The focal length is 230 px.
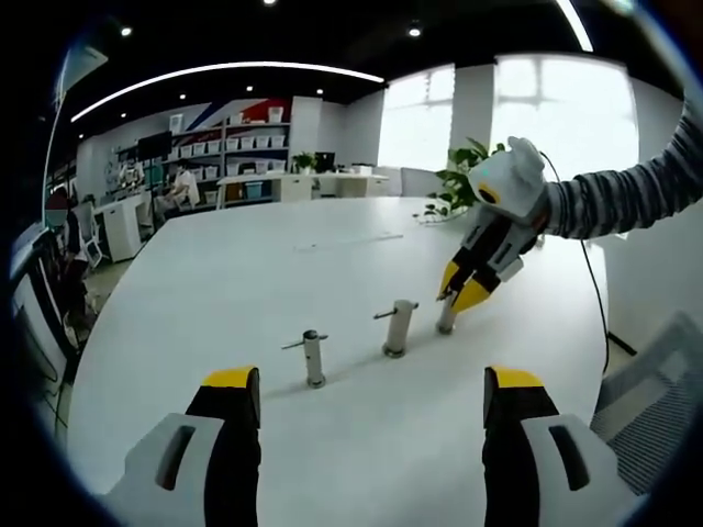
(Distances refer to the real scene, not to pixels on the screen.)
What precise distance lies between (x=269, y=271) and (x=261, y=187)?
454.4 cm

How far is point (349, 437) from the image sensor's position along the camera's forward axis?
0.153m

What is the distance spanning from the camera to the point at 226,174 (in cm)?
392.7

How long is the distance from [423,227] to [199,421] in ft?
2.534

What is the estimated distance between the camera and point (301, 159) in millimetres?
3057

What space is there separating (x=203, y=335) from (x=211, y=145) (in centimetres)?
517.4

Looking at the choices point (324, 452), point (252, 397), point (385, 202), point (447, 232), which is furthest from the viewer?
point (385, 202)

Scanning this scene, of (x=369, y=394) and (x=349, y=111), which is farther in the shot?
(x=349, y=111)

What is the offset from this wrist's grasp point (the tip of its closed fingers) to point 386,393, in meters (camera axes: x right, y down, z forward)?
(0.014, 0.060, 0.083)

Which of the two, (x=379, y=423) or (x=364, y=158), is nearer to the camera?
(x=379, y=423)

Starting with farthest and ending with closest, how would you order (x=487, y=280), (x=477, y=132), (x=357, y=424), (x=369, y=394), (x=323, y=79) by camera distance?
(x=323, y=79) > (x=477, y=132) > (x=487, y=280) > (x=369, y=394) > (x=357, y=424)

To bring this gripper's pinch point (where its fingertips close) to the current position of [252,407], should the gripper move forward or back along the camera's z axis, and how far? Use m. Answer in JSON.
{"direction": "back", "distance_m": 0.042}

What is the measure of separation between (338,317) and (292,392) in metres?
0.128

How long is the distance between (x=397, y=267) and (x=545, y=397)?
0.395 metres

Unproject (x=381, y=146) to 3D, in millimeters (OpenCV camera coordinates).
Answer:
(289, -2465, 4216)

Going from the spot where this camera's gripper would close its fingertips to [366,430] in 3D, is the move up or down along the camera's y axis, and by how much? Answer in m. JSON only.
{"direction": "down", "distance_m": 0.076}

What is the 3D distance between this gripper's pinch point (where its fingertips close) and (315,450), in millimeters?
97

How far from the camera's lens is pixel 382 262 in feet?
1.536

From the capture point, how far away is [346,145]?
524.5 cm

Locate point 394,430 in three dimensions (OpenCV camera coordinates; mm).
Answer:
(23, 137, 161)

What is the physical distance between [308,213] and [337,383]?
70.6 cm

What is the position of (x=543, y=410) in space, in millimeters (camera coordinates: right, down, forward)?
(65, 52, 55)

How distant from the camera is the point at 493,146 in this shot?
7.246 feet

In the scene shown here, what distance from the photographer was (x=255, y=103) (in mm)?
3880

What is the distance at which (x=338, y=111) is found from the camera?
4.879 meters

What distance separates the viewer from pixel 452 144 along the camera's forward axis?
2.683 meters

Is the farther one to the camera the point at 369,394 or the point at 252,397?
the point at 369,394
